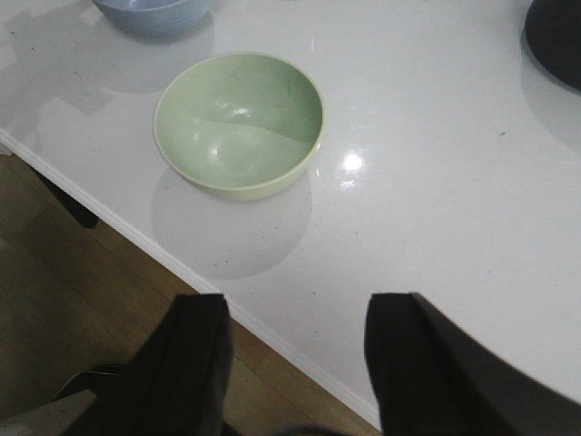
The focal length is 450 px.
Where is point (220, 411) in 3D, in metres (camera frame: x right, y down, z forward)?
(-0.014, 0.043, 0.096)

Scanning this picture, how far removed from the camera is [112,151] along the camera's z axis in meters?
0.409

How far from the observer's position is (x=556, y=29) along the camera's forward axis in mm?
417

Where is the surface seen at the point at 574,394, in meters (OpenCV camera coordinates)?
(0.199, 0.130, 0.312)

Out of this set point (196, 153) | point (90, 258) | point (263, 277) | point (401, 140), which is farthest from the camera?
point (90, 258)

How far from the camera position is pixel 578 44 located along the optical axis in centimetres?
40.0

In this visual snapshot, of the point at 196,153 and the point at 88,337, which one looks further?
the point at 88,337

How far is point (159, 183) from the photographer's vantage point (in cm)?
39.2

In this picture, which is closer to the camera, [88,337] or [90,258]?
[88,337]

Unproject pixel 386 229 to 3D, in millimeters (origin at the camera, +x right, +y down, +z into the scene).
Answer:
(82, 18, 370)

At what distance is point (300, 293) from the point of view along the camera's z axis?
347 millimetres

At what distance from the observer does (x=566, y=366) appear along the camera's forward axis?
12.63 inches

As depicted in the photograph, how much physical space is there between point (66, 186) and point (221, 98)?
0.156 meters

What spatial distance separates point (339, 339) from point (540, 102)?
0.982ft

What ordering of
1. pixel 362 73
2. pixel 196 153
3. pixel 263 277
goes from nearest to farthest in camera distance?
pixel 263 277
pixel 196 153
pixel 362 73

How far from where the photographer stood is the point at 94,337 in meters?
1.095

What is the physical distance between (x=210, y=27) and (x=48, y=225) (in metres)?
0.972

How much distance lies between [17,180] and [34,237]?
0.201 m

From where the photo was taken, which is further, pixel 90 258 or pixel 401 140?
pixel 90 258

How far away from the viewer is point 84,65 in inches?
17.99

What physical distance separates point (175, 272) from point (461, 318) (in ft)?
0.732

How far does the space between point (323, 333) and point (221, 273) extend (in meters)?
0.092

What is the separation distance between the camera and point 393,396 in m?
0.085
